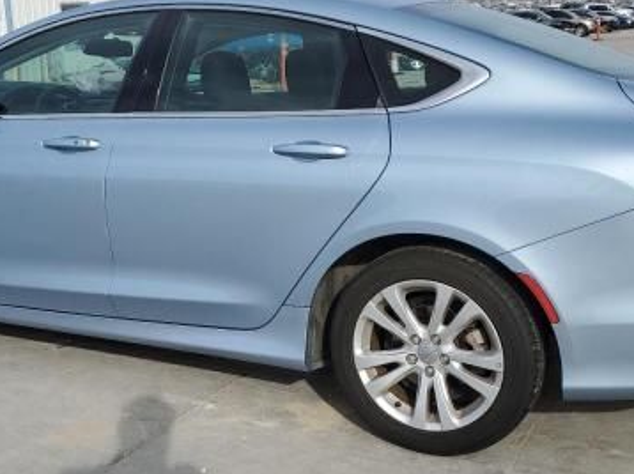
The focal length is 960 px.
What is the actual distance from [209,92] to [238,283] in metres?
0.76

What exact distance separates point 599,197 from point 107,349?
2.48 meters

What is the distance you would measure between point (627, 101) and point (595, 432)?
1246 millimetres

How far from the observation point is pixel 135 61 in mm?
3893

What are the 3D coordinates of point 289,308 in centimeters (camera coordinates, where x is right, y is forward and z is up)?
(-10, 352, -26)

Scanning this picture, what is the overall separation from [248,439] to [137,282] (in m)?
0.78

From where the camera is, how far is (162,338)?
3824mm

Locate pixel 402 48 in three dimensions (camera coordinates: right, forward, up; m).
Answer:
(0.30, 3.39, 0.66)

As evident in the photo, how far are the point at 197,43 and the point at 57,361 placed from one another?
5.30 ft

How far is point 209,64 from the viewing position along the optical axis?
376 cm

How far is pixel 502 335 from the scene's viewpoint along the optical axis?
3136 mm

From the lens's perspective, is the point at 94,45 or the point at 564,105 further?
the point at 94,45

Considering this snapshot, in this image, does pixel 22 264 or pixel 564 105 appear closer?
pixel 564 105

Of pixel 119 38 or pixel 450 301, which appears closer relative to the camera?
pixel 450 301

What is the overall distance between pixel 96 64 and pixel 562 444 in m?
2.42

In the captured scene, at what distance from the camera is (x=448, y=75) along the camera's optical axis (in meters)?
3.31

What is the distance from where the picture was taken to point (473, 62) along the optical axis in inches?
130

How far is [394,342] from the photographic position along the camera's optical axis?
3.42 m

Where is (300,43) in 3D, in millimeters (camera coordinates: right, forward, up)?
(-63, 3587, 722)

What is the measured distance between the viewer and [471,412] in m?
3.28

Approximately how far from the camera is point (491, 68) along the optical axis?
3268mm
